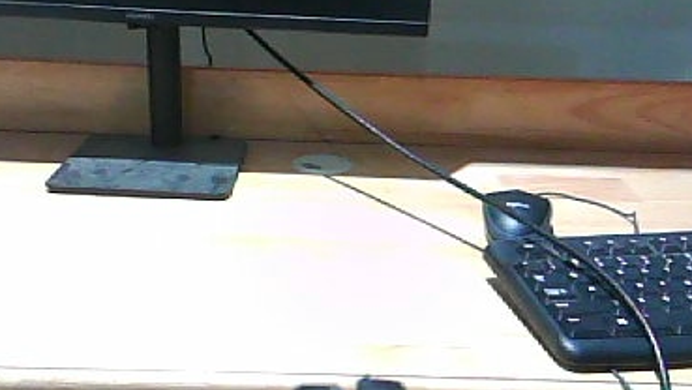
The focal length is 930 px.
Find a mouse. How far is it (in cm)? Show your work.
Position in the image: (531, 209)
Edges: (484, 218), (551, 208)
Span in the image = sqrt((551 - 484)**2 + (218 - 208)**2) = 68 px
Real span ~ 5.9 cm
Distance from the camera = focal length * real span / span in the image = 930 * 5.9 / 68 = 80.7 cm
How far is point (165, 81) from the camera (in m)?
0.979
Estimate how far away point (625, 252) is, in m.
0.727
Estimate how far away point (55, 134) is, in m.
1.044
